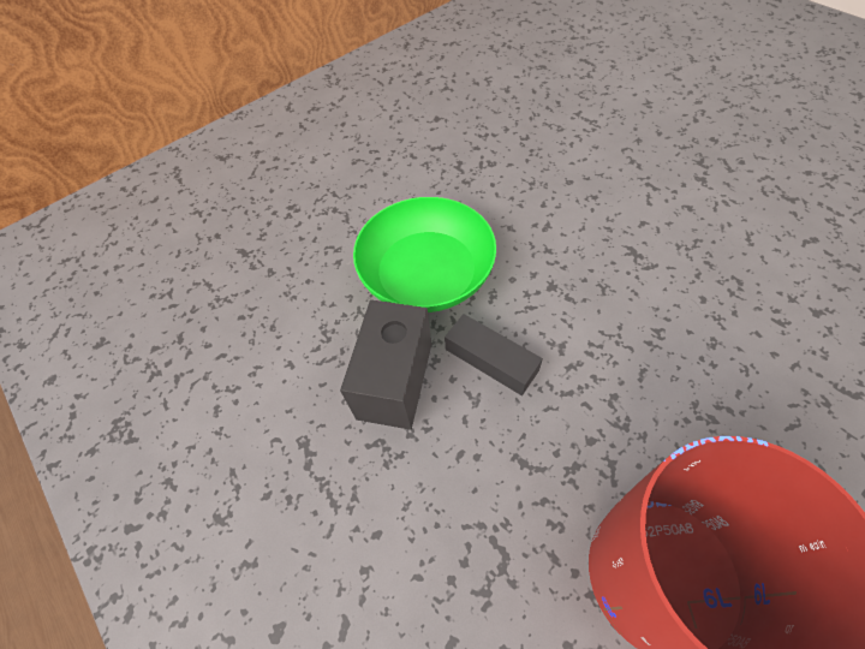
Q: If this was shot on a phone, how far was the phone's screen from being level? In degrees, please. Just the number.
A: 32
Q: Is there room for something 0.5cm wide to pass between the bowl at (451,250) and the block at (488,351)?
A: Yep.
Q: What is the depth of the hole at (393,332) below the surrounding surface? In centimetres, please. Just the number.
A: 0.5
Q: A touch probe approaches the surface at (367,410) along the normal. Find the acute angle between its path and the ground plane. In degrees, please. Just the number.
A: 0
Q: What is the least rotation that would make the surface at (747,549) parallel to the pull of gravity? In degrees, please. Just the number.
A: 3
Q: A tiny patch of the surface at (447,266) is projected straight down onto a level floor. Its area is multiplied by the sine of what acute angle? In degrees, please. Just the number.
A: 90
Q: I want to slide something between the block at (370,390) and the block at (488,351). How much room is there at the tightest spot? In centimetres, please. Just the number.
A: 1.1
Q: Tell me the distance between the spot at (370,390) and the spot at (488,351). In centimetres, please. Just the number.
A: 8.9
